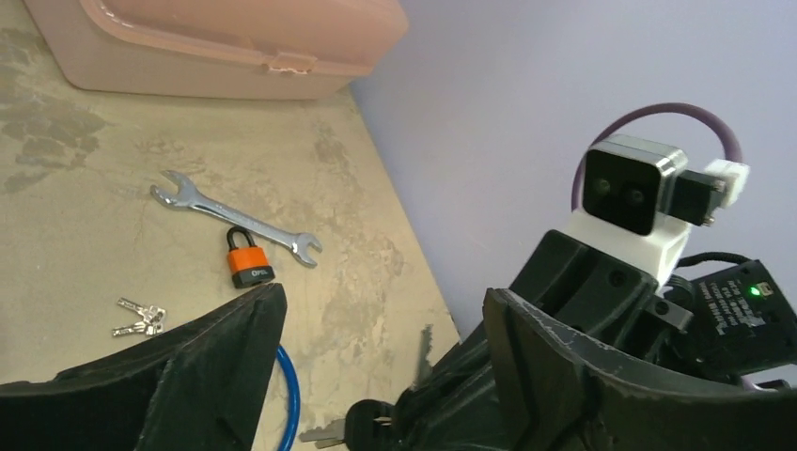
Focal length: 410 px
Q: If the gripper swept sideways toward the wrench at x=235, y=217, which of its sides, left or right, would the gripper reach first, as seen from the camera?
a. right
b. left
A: a
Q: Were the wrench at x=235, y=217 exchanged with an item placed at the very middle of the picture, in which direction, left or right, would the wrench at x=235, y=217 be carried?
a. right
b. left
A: a
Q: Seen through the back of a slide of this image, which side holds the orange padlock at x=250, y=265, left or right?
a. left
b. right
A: b
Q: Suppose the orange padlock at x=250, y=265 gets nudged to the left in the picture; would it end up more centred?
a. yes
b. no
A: b
